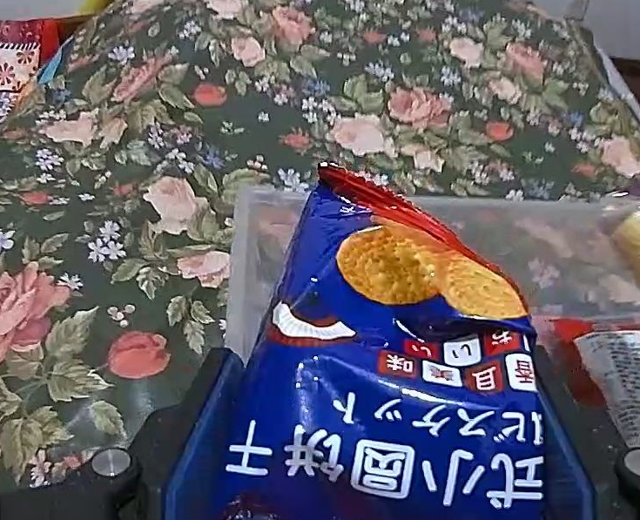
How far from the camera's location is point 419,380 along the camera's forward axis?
0.318ft

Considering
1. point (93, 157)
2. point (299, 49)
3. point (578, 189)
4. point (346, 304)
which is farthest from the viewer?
point (299, 49)

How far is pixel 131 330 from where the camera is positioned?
0.238 m

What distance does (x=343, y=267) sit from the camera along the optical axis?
0.382 ft

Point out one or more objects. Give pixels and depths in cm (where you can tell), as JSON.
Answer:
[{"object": "clear plastic bin", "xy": [256, 214]}, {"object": "blue biscuit bag", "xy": [379, 380], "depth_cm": 9.6}, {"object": "floral bedspread", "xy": [205, 75], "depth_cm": 43.9}]

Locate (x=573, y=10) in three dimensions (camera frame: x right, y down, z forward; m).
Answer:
(0.848, -0.846, 1.527)

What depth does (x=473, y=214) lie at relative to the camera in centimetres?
21.6

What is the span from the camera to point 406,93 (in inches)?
19.07

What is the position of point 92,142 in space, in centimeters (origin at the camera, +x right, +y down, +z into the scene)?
(-18.7, -9.1, 40.1)

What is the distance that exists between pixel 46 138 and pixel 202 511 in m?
0.401

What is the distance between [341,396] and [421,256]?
3.8cm

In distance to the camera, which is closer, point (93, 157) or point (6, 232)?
point (6, 232)

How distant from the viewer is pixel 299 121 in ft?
1.434

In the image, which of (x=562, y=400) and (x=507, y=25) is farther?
(x=507, y=25)

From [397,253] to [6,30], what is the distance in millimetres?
899

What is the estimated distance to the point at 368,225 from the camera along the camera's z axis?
0.124 m

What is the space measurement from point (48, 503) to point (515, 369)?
89 mm

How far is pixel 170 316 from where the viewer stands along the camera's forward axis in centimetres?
24.9
